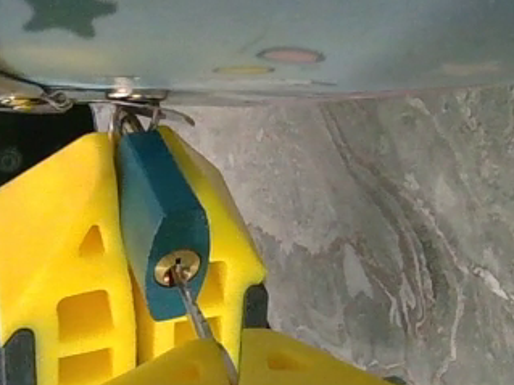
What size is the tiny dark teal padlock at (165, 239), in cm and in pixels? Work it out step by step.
Physical size ≈ 3.3 cm
Edge pixels: (155, 131), (173, 317)
Size in the image = √((173 - 155)² + (317 - 131)²) = 187 px
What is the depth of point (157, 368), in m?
0.08
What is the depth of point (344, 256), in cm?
20.5
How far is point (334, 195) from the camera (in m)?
0.21
